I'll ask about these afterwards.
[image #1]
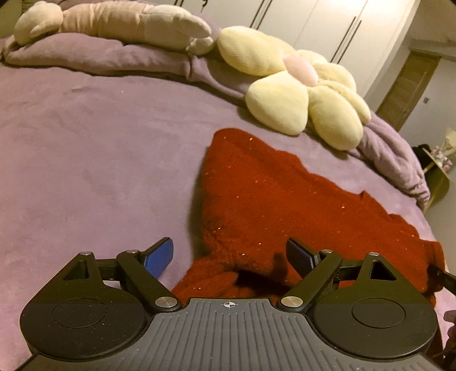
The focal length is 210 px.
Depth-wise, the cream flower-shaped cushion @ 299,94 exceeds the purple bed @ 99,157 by two hundred forty-three millimetres.
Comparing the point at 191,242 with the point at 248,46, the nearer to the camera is the point at 191,242.
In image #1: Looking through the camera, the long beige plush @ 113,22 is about three hundred fifty-seven millimetres away.
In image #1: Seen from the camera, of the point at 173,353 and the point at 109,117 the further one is the point at 109,117.
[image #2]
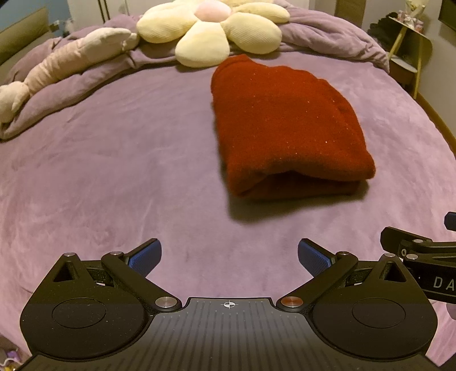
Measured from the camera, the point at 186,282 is two hundred three millimetres away.
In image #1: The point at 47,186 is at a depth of one hundred sixty-two millimetres.
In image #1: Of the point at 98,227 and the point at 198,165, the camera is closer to the point at 98,227.
